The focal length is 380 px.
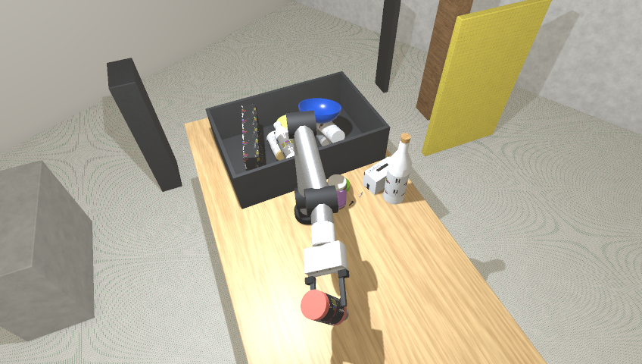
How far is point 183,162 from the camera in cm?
274.3

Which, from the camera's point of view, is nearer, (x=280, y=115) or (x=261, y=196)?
(x=261, y=196)

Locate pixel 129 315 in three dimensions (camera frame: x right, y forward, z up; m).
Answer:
(-1.018, 2.024, -0.705)

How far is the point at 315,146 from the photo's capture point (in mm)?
1057

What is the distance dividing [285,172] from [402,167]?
15.88 inches

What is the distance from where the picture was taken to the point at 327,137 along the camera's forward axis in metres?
1.502

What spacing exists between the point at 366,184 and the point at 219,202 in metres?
0.551

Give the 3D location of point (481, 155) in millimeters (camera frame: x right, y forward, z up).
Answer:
(1154, 2752, 194)

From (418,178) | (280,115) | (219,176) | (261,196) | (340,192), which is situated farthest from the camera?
(418,178)

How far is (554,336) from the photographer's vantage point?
192.4 cm

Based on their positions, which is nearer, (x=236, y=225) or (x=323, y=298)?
(x=323, y=298)

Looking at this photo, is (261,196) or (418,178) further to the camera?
(418,178)

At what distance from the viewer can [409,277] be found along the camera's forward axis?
3.958ft

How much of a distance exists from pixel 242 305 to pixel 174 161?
171.2cm

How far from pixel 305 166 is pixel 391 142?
1.920 meters

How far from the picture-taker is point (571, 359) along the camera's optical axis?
6.081ft

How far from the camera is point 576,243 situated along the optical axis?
226.8 cm

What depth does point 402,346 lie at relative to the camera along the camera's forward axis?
3.519 ft

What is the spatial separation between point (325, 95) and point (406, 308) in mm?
969

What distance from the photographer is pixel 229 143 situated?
161.0cm

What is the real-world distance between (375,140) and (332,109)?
0.240m

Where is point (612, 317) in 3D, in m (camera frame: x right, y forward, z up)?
(1.511, 1.982, -0.702)

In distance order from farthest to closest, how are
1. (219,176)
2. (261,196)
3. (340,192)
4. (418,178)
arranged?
(418,178) → (219,176) → (261,196) → (340,192)
